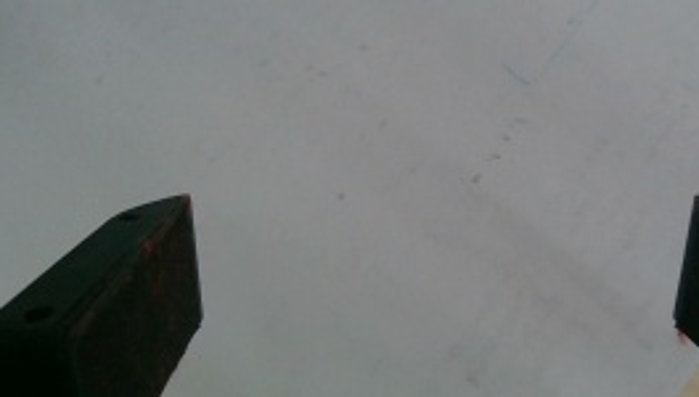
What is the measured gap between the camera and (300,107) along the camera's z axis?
25.1 centimetres

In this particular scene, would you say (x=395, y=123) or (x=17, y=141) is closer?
(x=395, y=123)

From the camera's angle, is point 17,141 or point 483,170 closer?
point 483,170

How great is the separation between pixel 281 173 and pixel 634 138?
0.148m

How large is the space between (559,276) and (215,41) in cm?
18.0

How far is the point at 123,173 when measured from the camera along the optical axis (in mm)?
259

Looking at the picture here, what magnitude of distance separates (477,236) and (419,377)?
0.205 ft

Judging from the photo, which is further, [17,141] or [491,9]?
[17,141]

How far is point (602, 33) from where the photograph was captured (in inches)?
9.30

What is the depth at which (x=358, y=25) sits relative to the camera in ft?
0.823

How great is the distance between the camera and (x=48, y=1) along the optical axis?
271 mm

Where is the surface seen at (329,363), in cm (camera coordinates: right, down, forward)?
(-0.8, 6.9, 24.1)

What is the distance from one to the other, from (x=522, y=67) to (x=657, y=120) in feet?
0.196

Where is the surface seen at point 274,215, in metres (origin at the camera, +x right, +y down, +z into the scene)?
(-0.032, 0.007, 0.249)

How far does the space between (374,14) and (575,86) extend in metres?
0.091

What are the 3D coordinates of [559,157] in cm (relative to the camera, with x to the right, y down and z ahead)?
(8.8, -1.7, 23.5)

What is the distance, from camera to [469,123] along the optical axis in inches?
9.48

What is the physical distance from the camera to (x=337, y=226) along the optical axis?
0.804 ft

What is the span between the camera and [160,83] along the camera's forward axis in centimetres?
26.0

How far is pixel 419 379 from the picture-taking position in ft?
0.773

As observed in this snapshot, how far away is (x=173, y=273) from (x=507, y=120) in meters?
0.183
